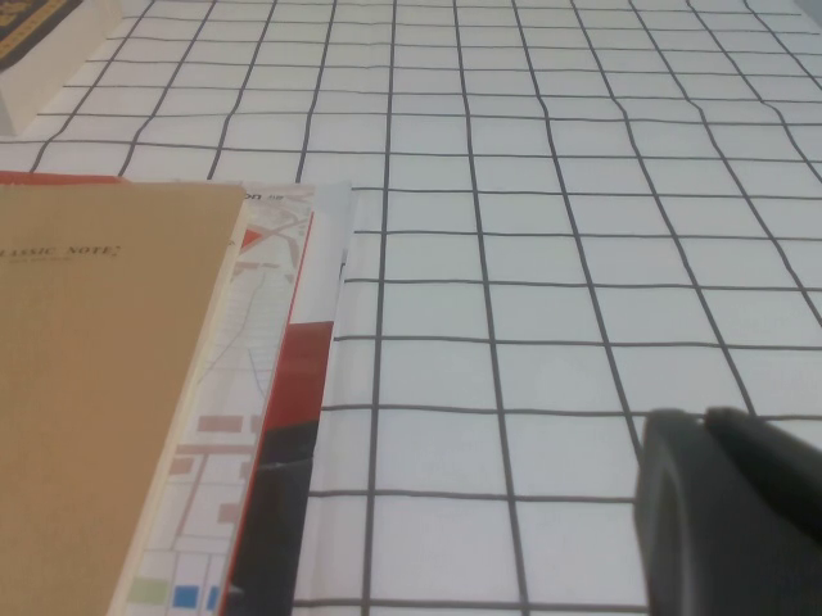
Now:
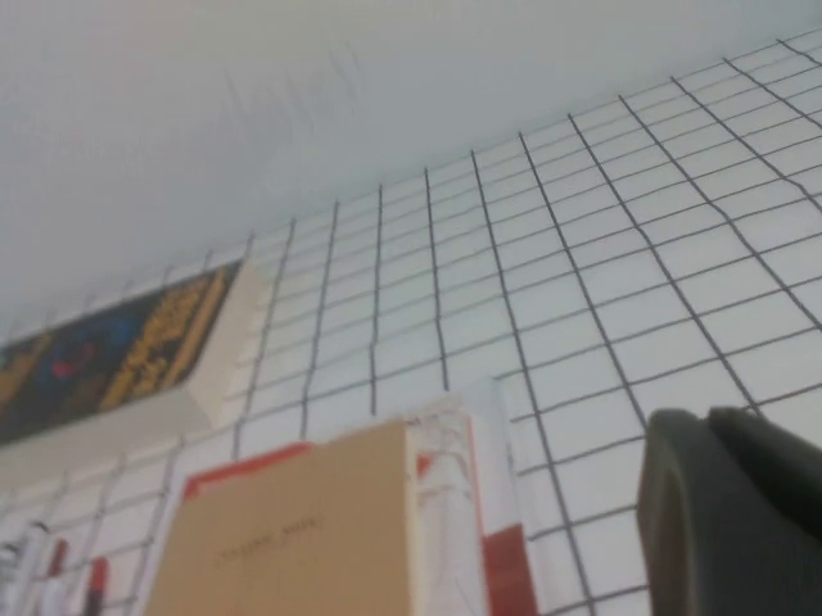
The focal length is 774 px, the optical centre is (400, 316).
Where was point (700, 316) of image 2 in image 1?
[570, 195]
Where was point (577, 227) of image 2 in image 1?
[481, 78]
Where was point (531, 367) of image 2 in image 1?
[392, 189]
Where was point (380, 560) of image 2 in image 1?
[173, 313]
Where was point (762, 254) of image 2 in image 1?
[644, 159]
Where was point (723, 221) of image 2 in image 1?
[621, 118]
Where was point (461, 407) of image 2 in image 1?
[307, 202]
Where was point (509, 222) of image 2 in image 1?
[414, 49]
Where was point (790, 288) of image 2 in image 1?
[659, 196]
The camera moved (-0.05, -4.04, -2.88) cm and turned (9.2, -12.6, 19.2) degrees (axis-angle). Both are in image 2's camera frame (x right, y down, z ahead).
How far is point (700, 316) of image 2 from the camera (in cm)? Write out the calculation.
In image 1: (570, 195)
Lens distortion: small
Corrected for the turn = (570, 195) rotated by (-9.2, 12.6, -19.2) degrees = (720, 234)
Disparity in y = 234 - 316 = -82 px
Pixels from centre = 234 - 316 = -82 px
Depth = (focal length × move down - pixels from centre × move ahead) / disparity = (774 × (-4.04) - (-82) × (-2.88)) / (-82) = (-3126.96 - 236.16) / (-82) = -3363.12 / (-82) = 41.0 cm
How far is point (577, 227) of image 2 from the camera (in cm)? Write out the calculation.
In image 1: (481, 78)
Lens distortion: small
Corrected for the turn = (481, 78) rotated by (-9.2, 12.6, -19.2) degrees = (586, 159)
Disparity in y = 159 - 227 = -68 px
Pixels from centre = 159 - 316 = -157 px
Depth = (focal length × move down - pixels from centre × move ahead) / disparity = (774 × (-4.04) - (-157) × (-2.88)) / (-68) = (-3126.96 - 452.16) / (-68) = -3579.12 / (-68) = 52.6 cm
